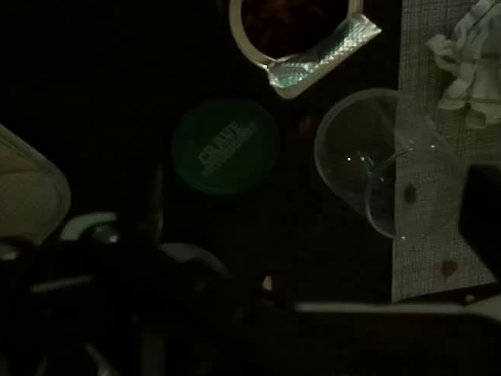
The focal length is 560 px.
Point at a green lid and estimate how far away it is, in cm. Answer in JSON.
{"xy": [225, 147], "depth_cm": 44.8}
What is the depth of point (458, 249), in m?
0.525
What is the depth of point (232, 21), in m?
0.348
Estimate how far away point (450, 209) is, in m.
0.505
